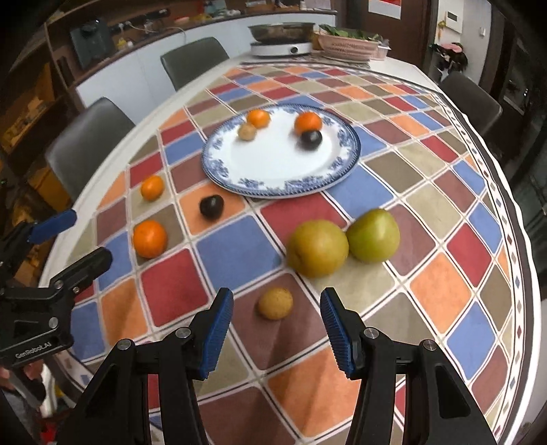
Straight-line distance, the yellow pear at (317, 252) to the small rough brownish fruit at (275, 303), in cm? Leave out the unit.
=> 4.9
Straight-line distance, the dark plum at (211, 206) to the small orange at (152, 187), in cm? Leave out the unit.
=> 10.3
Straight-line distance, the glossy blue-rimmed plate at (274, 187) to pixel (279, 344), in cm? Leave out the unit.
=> 15.7
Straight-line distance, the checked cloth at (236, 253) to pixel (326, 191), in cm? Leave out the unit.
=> 11.9
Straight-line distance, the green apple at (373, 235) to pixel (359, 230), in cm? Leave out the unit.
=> 1.2
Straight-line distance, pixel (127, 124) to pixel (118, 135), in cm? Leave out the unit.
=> 6.3
